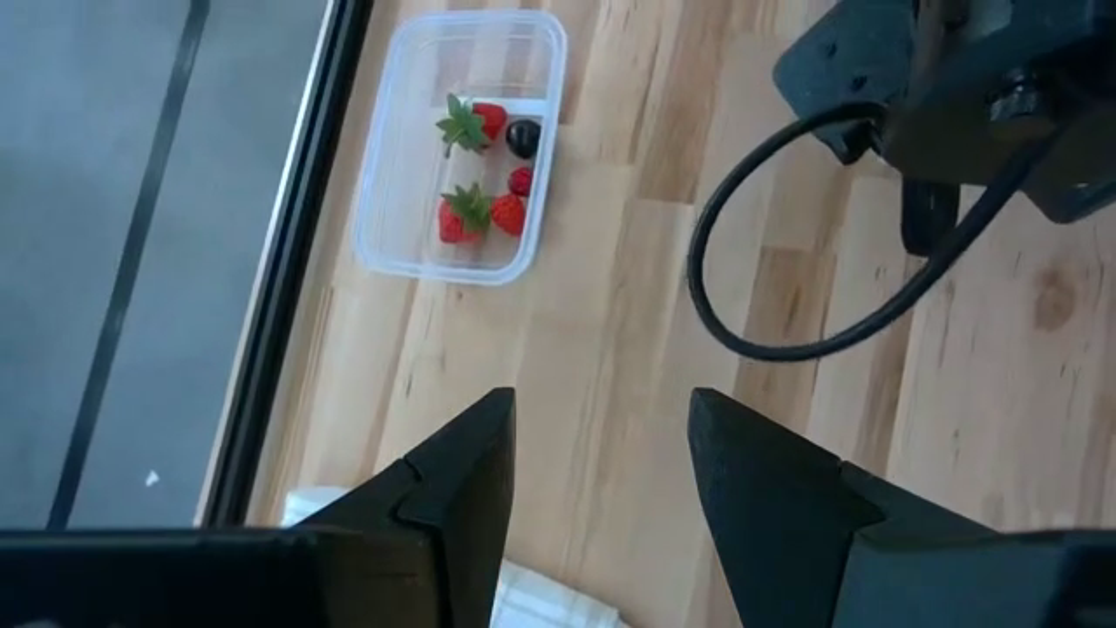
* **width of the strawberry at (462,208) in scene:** 3.4 centimeters.
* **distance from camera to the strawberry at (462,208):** 38.8 centimeters.
